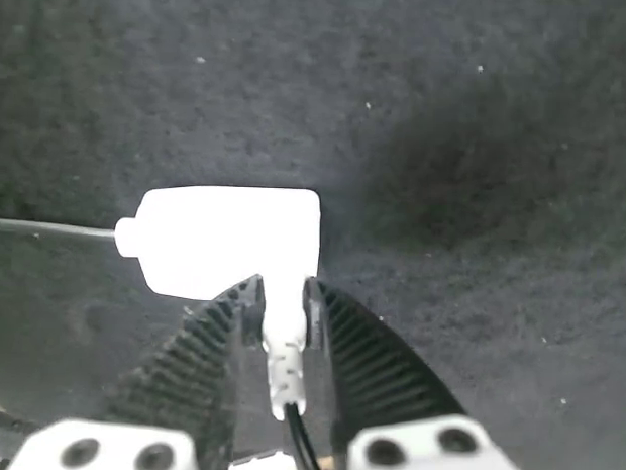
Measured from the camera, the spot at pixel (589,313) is 0.155 m away.
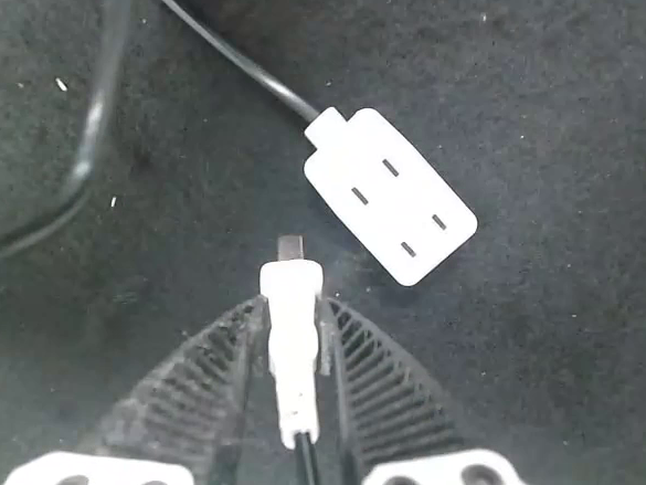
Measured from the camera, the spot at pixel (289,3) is 0.153 m away.
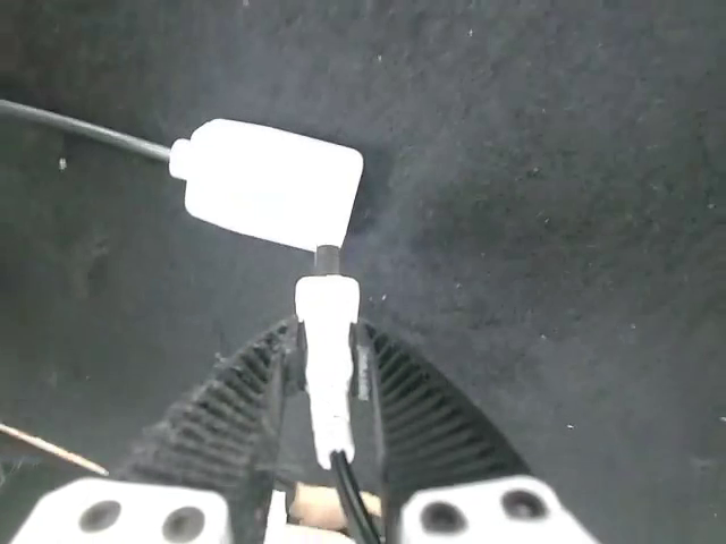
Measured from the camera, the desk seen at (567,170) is 0.163 m away.
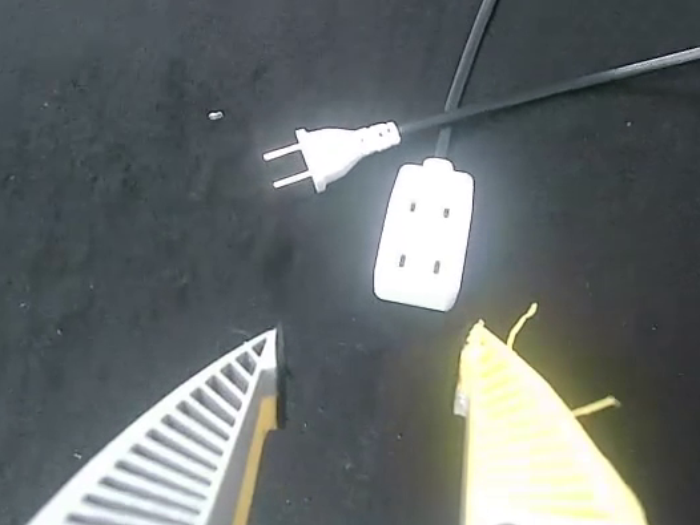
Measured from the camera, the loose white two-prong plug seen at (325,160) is 0.229 m away.
